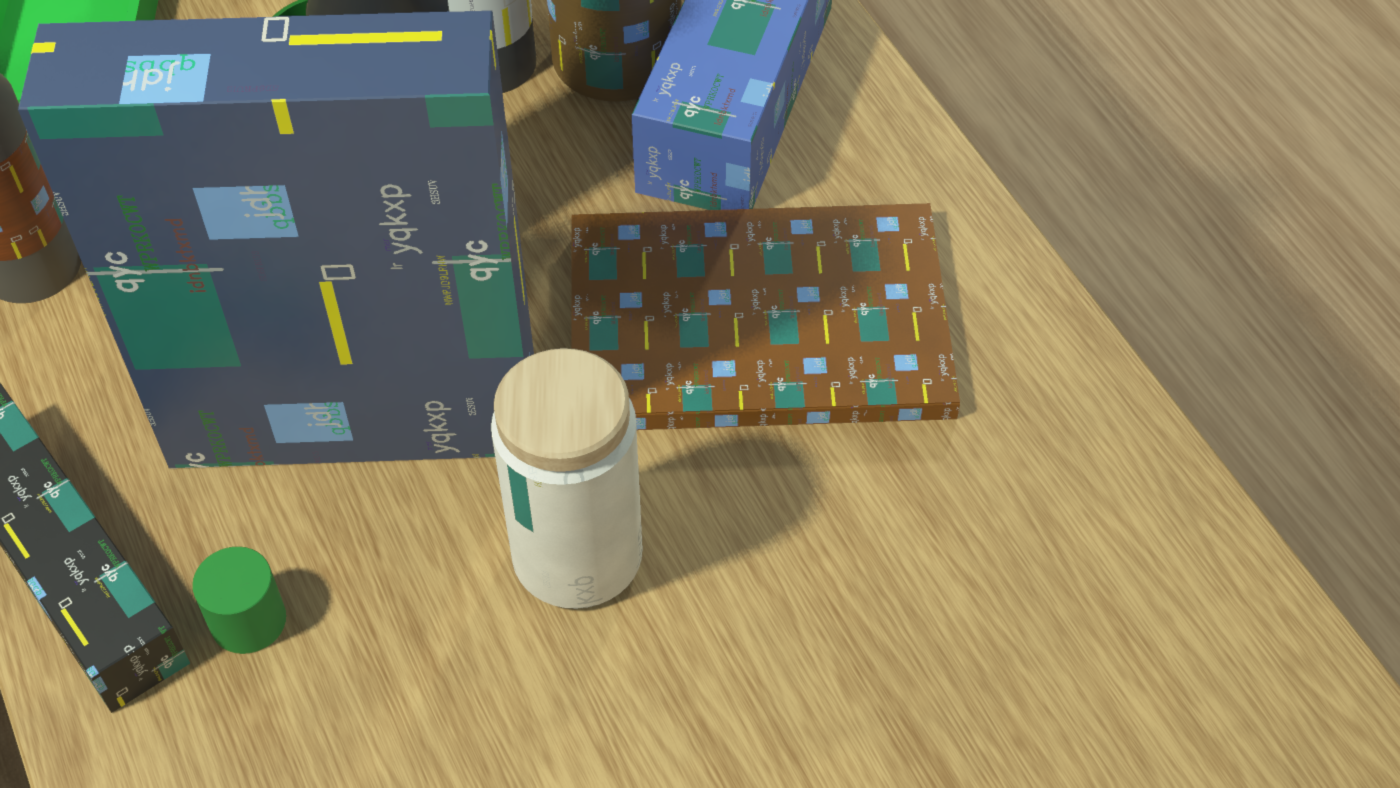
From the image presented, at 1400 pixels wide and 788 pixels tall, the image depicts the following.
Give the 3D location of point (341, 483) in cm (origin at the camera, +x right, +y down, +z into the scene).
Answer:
(-20.1, 5.0, 105.2)

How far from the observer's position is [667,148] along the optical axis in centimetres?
113.5

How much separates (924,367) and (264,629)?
0.395 metres

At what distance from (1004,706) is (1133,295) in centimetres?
105.1

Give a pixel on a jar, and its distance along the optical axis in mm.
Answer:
[569, 477], 899 mm

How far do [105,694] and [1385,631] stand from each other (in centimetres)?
120.5

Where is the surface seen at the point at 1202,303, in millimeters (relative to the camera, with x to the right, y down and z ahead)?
(520, -94, 1940)

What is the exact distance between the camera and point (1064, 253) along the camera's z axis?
77.92 inches

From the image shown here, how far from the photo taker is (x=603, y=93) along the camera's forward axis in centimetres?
121.1

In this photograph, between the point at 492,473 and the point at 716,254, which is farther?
the point at 716,254

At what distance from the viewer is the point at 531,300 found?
3.700 ft

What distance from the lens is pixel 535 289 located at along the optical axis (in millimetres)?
1133

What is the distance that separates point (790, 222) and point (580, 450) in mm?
308

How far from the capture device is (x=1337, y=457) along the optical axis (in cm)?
182.9

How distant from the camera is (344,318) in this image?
95.3 cm

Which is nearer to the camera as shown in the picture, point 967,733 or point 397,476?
point 967,733

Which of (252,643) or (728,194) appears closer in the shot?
(252,643)

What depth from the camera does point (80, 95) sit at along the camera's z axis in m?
0.827

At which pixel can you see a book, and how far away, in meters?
[767, 314], 1.101 meters
